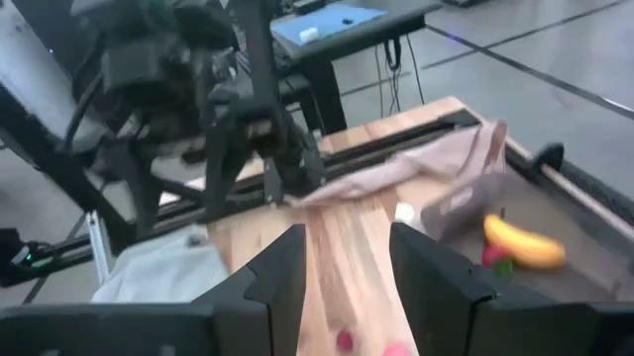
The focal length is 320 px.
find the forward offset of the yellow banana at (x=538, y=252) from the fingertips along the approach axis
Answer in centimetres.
23.2 cm
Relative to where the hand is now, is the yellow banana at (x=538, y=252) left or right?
right
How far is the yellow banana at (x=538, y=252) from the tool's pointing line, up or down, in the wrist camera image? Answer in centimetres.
down: 15.9 cm
